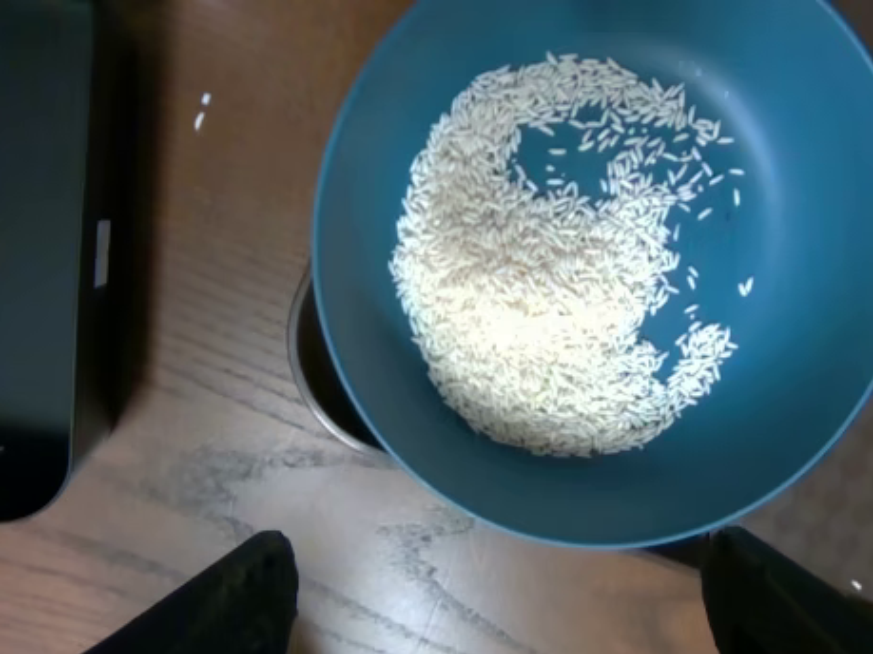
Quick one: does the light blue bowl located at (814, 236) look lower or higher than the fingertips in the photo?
Higher.
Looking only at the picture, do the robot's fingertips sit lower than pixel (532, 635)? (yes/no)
No.
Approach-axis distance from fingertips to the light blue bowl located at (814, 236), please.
158 millimetres.
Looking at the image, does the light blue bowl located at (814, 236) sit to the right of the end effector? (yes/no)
Yes.
